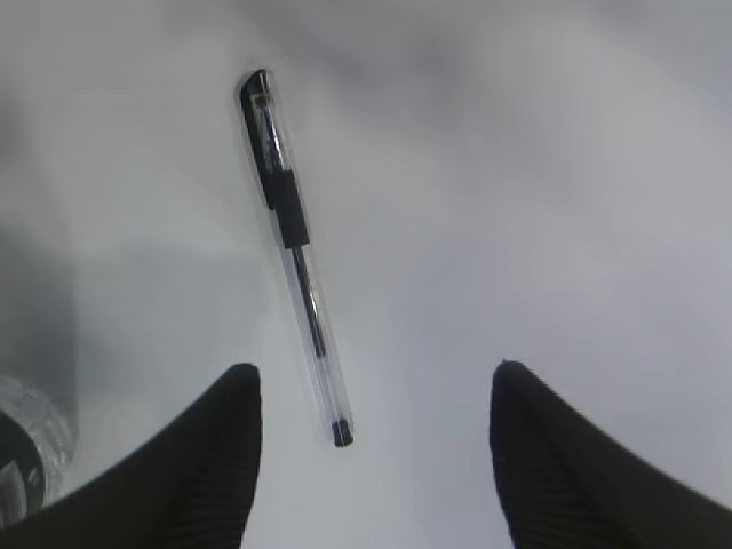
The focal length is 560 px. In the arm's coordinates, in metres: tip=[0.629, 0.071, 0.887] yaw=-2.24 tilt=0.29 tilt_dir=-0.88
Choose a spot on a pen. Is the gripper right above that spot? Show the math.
Pen: pixel (294, 247)
Spot straight below the gripper: (357, 312)
Offset right in the image ≈ -0.025 m
Offset up in the image ≈ 0.025 m
Image right, in the arm's axes = (cos(yaw), sin(yaw)) = (cos(-2.24), sin(-2.24)) = (-0.620, -0.784)
Image up, in the arm's axes = (-sin(yaw), cos(yaw)) = (0.784, -0.620)
Move = offset right × image right + offset up × image up = -0.025 × (-0.620, -0.784) + 0.025 × (0.784, -0.620) = (0.035, 0.004) m
Target = tip + move = (0.629, 0.071) + (0.035, 0.004) = (0.664, 0.075) m
Length of the move = √(0.035² + 0.004²) = 0.035 m
Lined up (within 0.02 m)? 0.035 ≥ 0.02, so no
